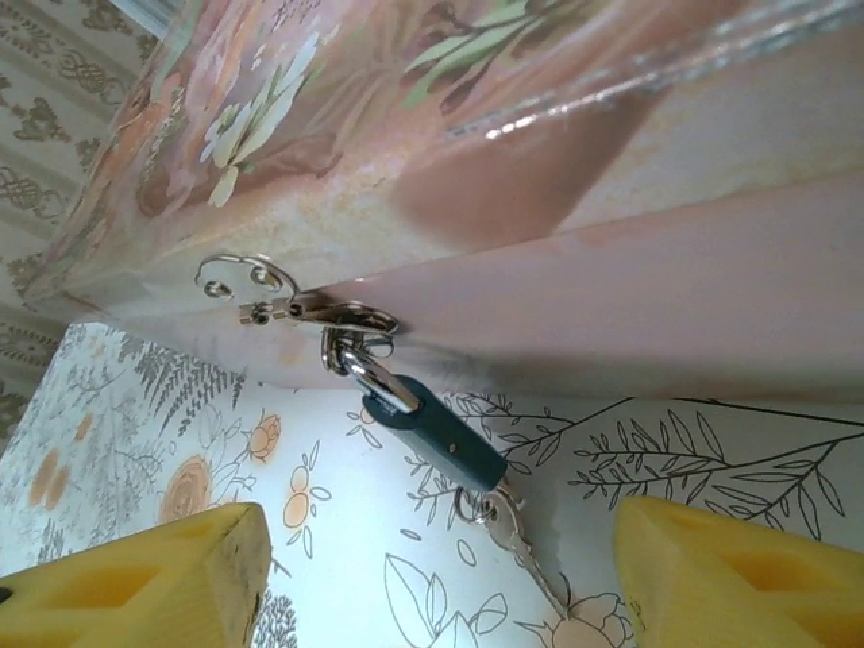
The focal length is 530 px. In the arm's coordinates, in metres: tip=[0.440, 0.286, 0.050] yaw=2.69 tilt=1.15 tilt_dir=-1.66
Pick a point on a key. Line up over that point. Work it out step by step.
Key: at (513, 540)
Spot straight below the gripper: (539, 549)
Error right in the picture ≈ -0.006 m
Error up in the picture ≈ 0.003 m
Picture right, in the arm's axes = (cos(yaw), sin(yaw)) = (cos(2.69), sin(2.69)) = (-0.900, 0.436)
Picture up, in the arm's axes = (-sin(yaw), cos(yaw)) = (-0.436, -0.900)
Move = error right × picture right + error up × picture up = -0.006 × (-0.900, 0.436) + 0.003 × (-0.436, -0.900) = (0.004, -0.005) m
New position = tip + move = (0.440, 0.286) + (0.004, -0.005) = (0.444, 0.281) m
Distance to move = √(0.004² + (-0.005)²) = 0.006 m
Lined up already (within 0.02 m)? 0.006 < 0.02, so yes
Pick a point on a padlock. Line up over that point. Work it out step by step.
Padlock: at (439, 435)
Spot straight below the gripper: (539, 549)
Error right in the picture ≈ 0.001 m
Error up in the picture ≈ 0.016 m
Picture right, in the arm's axes = (cos(yaw), sin(yaw)) = (cos(2.69), sin(2.69)) = (-0.900, 0.436)
Picture up, in the arm's axes = (-sin(yaw), cos(yaw)) = (-0.436, -0.900)
Move = error right × picture right + error up × picture up = 0.001 × (-0.900, 0.436) + 0.016 × (-0.436, -0.900) = (-0.008, -0.014) m
New position = tip + move = (0.440, 0.286) + (-0.008, -0.014) = (0.432, 0.272) m
Distance to move = √((-0.008)² + (-0.014)²) = 0.016 m
Lined up already (within 0.02 m)? 0.016 < 0.02, so yes
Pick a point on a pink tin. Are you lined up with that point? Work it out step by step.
Pink tin: at (608, 270)
Spot straight below the gripper: (539, 549)
Error right in the picture ≈ 0.046 m
Error up in the picture ≈ 0.018 m
Picture right, in the arm's axes = (cos(yaw), sin(yaw)) = (cos(2.69), sin(2.69)) = (-0.900, 0.436)
Picture up, in the arm's axes = (-sin(yaw), cos(yaw)) = (-0.436, -0.900)
Move = error right × picture right + error up × picture up = 0.046 × (-0.900, 0.436) + 0.018 × (-0.436, -0.900) = (-0.049, 0.004) m
New position = tip + move = (0.440, 0.286) + (-0.049, 0.004) = (0.391, 0.290) m
Distance to move = √((-0.049)² + 0.004²) = 0.049 m
Lined up (within 0.02 m)? 0.049 ≥ 0.02, so no
